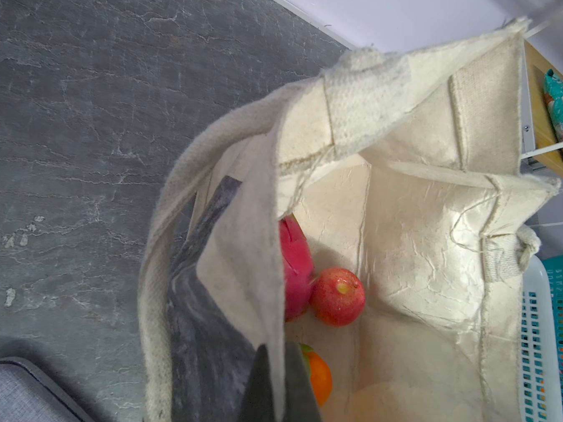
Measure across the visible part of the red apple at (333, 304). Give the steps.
True size ~ 6.0 cm
Edge pixels: (325, 322), (350, 272)
Apparent size = sqrt((350 - 325)**2 + (322 - 272)**2) = 56 px
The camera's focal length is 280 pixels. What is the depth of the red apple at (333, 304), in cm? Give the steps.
Depth = focal length * true size / apparent size = 280 * 6.0 / 56 = 30.0 cm
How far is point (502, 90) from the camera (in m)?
0.16
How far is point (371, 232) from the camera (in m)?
0.35
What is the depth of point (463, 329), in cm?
29.2
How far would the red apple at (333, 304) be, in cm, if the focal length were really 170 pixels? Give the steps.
Depth = focal length * true size / apparent size = 170 * 6.0 / 56 = 18.2 cm
